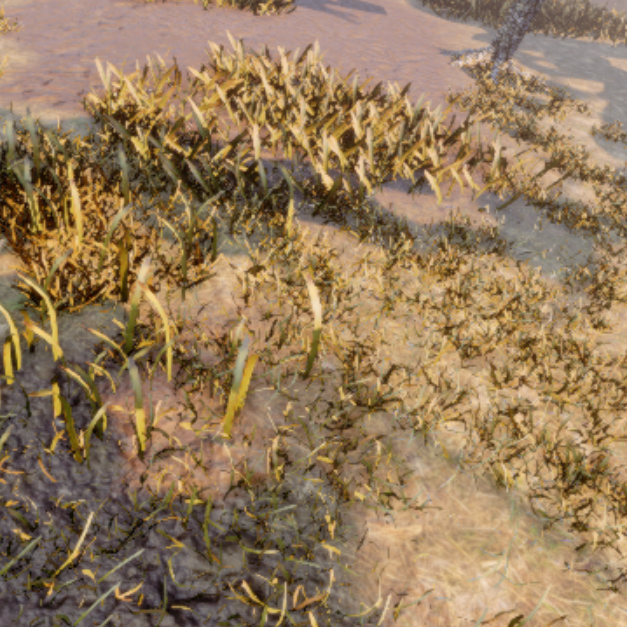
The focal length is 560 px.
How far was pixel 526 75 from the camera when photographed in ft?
63.3

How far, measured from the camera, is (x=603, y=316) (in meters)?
8.15

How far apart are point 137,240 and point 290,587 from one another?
189 inches

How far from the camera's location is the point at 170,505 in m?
3.97

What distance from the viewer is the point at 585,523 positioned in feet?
15.6

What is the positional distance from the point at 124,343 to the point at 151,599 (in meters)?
2.73

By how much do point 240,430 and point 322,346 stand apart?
1.56m

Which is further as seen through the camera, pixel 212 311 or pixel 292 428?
pixel 212 311

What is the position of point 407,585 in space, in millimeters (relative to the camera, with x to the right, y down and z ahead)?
(715, 2066, 3962)

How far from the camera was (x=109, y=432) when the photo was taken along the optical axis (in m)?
4.47

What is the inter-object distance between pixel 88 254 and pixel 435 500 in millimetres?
4744

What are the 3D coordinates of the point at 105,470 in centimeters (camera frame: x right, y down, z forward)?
(-165, 125, 423)

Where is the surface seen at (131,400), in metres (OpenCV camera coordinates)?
(-1.63, 0.80, 4.91)

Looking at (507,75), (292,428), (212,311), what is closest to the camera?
(292,428)

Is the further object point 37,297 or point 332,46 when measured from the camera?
point 332,46

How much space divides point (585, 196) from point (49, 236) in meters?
10.2

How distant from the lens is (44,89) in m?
10.8

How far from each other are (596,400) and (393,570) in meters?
3.72

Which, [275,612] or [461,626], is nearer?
[275,612]

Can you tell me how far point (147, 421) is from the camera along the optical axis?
15.6 feet

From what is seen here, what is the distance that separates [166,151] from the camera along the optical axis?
350 inches

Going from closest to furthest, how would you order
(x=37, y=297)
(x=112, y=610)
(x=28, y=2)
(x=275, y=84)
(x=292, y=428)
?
(x=112, y=610), (x=292, y=428), (x=37, y=297), (x=275, y=84), (x=28, y=2)

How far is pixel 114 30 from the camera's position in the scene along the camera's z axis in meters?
14.4
